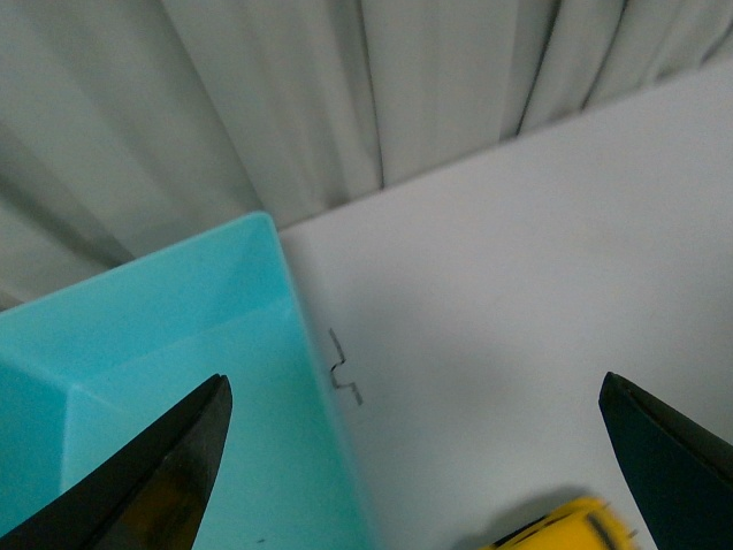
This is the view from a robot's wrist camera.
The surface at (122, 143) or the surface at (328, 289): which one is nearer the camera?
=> The surface at (122, 143) is the nearer one.
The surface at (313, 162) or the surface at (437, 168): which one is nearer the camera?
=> The surface at (313, 162) is the nearer one.
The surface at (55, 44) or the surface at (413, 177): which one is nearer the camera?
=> The surface at (55, 44) is the nearer one.
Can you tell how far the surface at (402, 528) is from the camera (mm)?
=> 301 millimetres.
